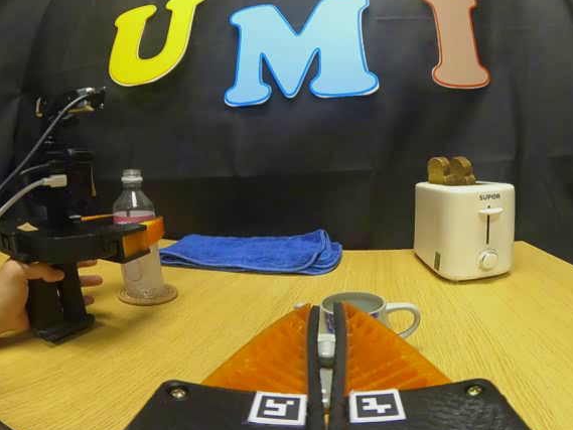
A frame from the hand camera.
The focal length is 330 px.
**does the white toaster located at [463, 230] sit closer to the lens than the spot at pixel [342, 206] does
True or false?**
True

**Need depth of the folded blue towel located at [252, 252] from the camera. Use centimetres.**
Approx. 60.9 cm

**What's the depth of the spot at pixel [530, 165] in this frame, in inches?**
Approx. 22.4 in

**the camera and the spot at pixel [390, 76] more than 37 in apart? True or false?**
False

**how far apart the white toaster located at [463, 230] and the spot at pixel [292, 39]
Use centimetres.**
Approx. 58.3 cm

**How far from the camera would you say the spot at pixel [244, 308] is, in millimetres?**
Approx. 408 mm

